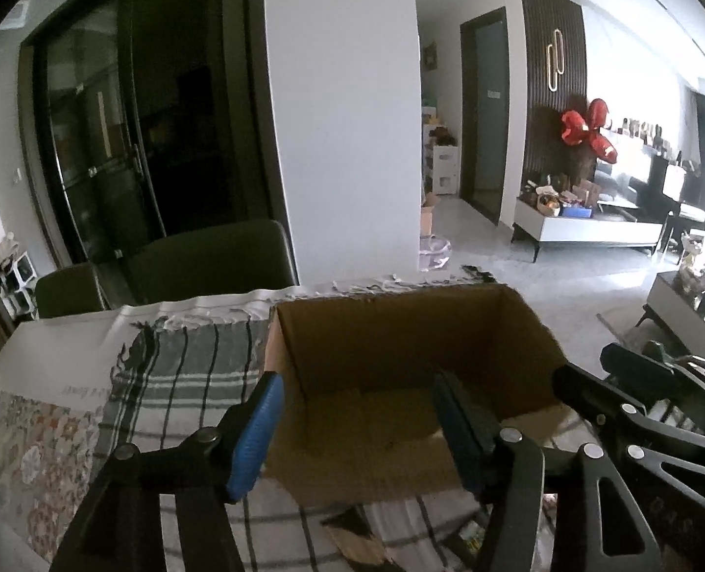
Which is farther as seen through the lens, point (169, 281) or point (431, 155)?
point (431, 155)

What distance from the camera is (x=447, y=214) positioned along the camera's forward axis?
2.811 m

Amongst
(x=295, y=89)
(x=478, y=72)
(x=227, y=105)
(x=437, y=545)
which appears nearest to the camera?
(x=437, y=545)

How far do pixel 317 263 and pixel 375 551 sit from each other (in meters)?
1.292

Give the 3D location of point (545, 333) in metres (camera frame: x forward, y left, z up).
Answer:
(0.214, -0.161, -0.039)

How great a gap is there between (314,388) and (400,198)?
1.104 meters

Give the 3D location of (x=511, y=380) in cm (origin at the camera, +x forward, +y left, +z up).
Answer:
(26.6, -16.3, -9.5)

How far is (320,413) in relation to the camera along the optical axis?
0.325 m

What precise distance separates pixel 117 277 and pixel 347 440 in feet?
6.039

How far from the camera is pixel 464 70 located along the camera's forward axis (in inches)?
95.38

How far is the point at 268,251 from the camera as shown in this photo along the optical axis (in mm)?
596

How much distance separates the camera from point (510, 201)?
7.321 ft

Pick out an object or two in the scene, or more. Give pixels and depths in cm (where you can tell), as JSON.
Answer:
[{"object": "white low cabinet", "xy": [592, 231], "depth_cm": 182.6}, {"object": "floor", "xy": [532, 280], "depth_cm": 180.9}, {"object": "white pillar", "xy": [347, 129], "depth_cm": 109.0}, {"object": "plaid cloth", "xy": [190, 373], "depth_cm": 39.5}, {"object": "dark slatted wall", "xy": [552, 55]}]

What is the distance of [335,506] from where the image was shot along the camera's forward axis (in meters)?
0.238

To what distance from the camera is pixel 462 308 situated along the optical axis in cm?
28.3

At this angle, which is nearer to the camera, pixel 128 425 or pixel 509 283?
pixel 128 425

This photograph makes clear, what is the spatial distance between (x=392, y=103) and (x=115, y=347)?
3.973ft

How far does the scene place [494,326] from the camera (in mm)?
297
